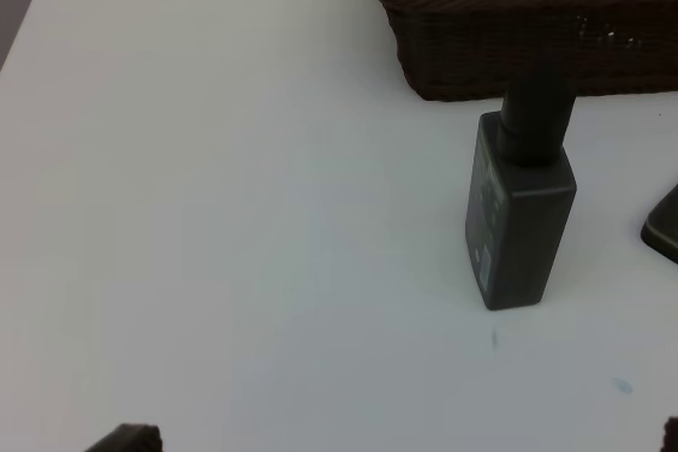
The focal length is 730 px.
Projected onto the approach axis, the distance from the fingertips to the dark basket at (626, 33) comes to 38 cm.
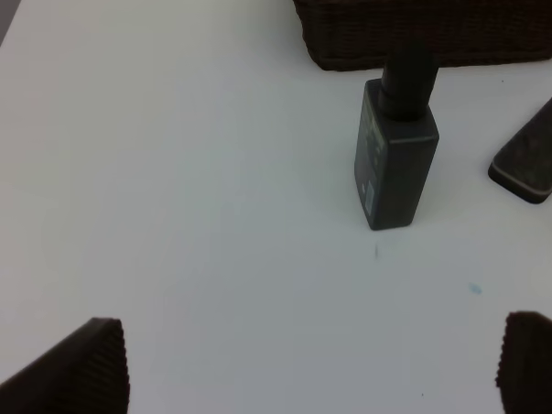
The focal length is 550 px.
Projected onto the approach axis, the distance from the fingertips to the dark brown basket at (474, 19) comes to 38 cm.
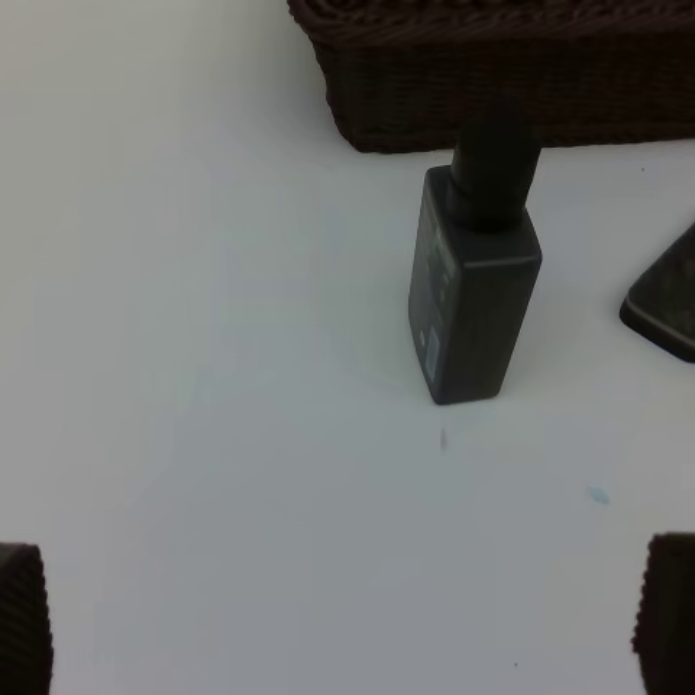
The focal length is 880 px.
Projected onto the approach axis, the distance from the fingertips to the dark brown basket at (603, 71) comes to 38 cm.
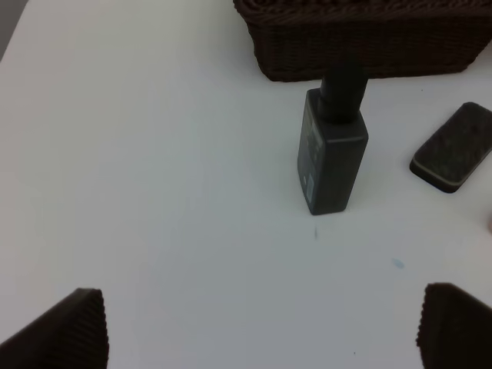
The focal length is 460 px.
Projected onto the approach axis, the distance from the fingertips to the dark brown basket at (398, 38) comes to 38 cm.
